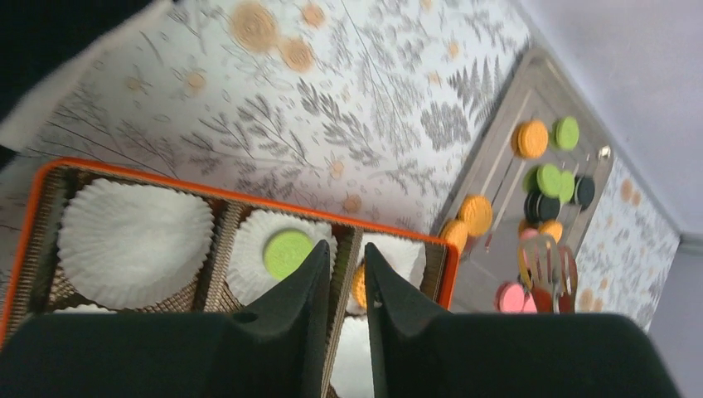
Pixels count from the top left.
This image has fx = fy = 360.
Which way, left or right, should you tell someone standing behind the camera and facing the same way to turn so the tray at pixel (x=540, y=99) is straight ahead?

right

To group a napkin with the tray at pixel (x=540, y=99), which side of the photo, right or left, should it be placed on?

right

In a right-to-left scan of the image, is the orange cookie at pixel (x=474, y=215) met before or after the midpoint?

before

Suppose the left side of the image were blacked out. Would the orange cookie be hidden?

no

